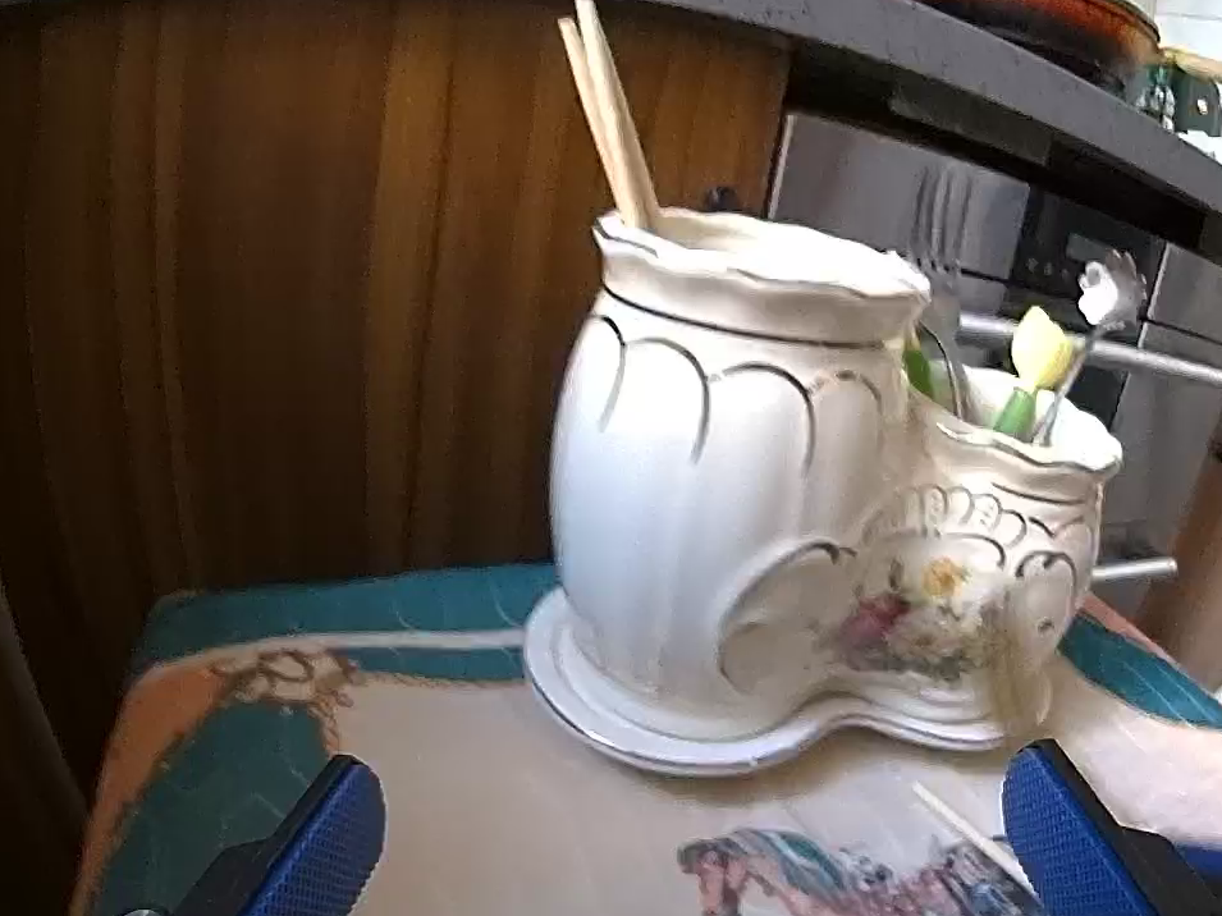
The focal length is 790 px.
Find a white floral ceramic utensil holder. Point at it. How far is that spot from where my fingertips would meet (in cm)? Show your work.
Where the fingertips would meet: at (695, 746), depth ≈ 13.1 cm
White floral ceramic utensil holder: at (792, 553), depth ≈ 18.0 cm
Forward = object depth − fingertip depth = 18.0 − 13.1 = 4.9 cm
Right of the fingertips ≈ 2.2 cm
Down from the fingertips ≈ -3.2 cm
Total distance = √(forward² + right² + down²) = √(4.9² + 2.2² + (-3.2)²) = 6.3 cm
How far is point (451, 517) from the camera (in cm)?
44.7
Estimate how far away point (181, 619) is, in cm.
24.4
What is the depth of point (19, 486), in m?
0.320
